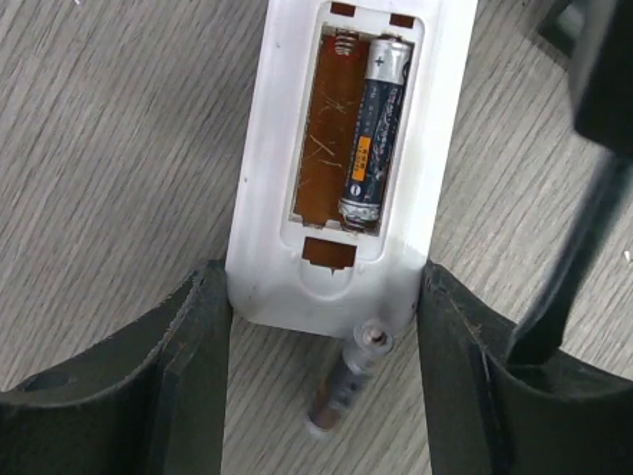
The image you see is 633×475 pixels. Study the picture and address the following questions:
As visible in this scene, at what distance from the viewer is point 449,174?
0.15 m

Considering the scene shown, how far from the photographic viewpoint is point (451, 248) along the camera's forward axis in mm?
153

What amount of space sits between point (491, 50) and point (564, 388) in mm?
103

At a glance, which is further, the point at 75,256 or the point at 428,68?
the point at 75,256

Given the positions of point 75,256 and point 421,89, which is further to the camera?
point 75,256

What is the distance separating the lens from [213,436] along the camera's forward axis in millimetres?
113

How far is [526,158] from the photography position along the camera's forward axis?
149mm

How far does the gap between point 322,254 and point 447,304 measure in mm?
36

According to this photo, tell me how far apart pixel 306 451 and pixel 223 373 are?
0.182 feet

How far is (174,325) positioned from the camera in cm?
10.0

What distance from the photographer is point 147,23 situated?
0.14 meters

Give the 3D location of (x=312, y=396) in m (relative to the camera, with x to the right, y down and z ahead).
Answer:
(-0.001, 0.044, 0.160)

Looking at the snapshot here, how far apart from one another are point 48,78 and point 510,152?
123mm

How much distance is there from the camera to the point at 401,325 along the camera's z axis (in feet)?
0.46

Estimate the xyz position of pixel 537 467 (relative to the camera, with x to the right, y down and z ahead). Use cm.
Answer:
(2.4, 2.5, 6.1)

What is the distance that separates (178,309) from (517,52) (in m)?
0.11

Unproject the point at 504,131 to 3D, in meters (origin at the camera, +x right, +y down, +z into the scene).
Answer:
(0.051, -0.029, 0.148)

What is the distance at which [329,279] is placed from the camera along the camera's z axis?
0.14 metres

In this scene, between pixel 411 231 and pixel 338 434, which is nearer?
pixel 411 231

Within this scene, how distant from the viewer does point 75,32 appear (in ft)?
0.47
